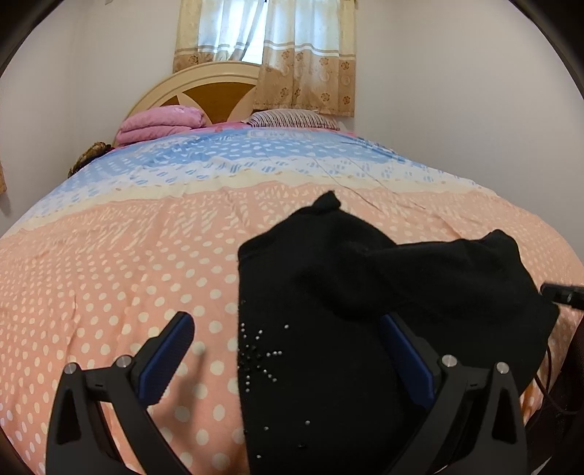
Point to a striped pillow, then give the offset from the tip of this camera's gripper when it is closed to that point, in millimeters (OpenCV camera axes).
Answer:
(292,119), offset (51, -945, 1240)

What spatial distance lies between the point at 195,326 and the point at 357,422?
0.399ft

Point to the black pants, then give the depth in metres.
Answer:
[329, 311], 0.137 metres

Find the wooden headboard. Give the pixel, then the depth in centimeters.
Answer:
(204, 91), 133.0 centimeters

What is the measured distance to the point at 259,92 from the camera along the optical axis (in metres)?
1.409

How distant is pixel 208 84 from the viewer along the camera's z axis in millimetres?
1302

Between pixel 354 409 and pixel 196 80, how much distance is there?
76.82 inches

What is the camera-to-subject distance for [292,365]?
4.47 inches

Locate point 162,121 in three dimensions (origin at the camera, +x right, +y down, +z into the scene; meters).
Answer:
(-0.760, -0.797, 1.073)

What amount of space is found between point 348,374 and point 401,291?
71 mm

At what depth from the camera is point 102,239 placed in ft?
0.819

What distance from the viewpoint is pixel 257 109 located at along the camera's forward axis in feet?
4.867

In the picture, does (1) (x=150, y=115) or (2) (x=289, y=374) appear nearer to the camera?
(2) (x=289, y=374)

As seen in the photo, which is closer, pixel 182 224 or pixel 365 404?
pixel 365 404

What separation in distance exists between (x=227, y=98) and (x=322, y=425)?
6.183 feet

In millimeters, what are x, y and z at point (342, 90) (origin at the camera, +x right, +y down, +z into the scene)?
(498, -1378, 1529)

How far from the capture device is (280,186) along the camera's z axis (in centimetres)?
38.8

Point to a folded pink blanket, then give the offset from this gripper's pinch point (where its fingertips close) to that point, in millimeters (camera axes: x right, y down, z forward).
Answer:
(161, 122), offset (-771, -825, 940)

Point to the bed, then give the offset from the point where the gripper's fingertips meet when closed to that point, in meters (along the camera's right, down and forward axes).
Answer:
(128, 263), offset (-0.177, -0.020, 0.077)

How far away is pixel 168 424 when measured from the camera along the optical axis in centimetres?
8.6

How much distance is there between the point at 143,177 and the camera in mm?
457

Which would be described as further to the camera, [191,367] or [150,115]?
[150,115]
